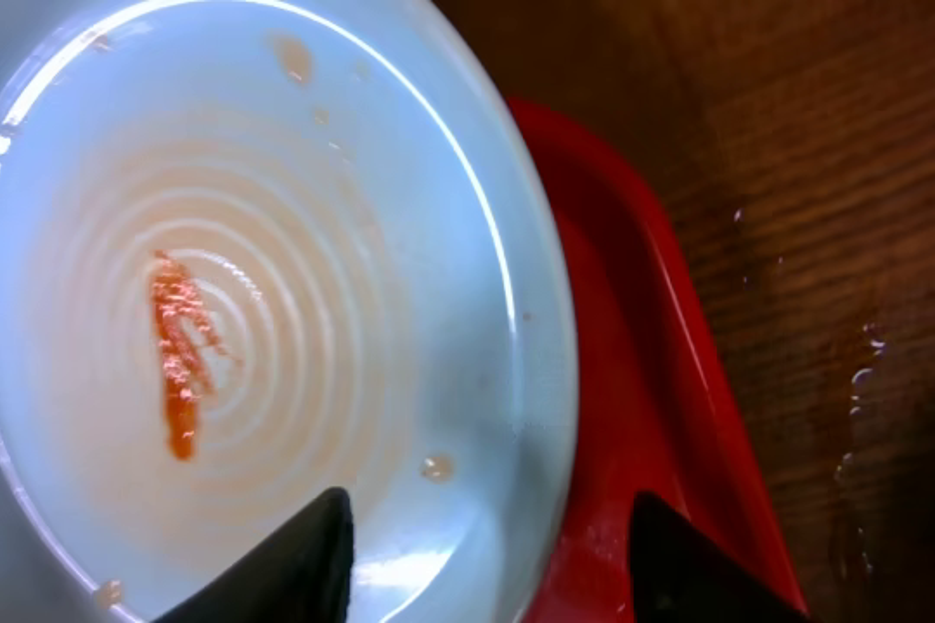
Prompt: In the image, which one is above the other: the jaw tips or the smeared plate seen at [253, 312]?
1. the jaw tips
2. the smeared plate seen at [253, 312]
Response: 2

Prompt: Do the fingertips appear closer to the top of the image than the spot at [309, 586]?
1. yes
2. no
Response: 1

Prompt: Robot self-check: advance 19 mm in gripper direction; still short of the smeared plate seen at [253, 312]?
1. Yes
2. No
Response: 1

